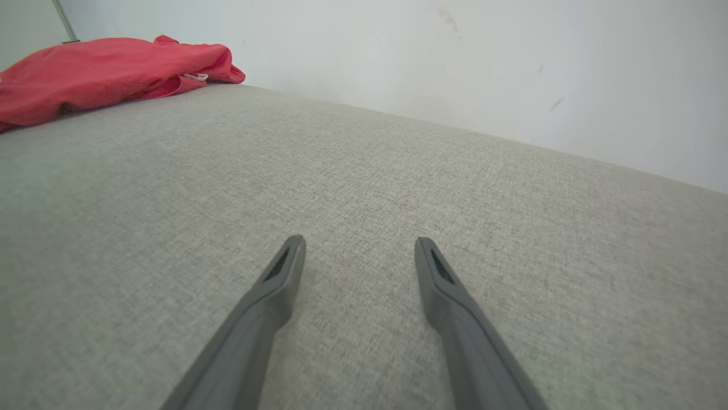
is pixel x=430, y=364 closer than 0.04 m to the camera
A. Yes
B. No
B.
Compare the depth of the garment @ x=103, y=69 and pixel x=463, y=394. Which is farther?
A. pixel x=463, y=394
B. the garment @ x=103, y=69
B.
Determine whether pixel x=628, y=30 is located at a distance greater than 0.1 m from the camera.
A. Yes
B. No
A.
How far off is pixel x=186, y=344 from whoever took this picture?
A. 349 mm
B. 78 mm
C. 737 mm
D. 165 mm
B.
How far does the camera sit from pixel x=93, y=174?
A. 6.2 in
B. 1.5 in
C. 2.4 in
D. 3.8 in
A.
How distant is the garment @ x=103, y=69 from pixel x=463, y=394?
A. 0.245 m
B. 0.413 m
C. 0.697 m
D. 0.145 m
B.
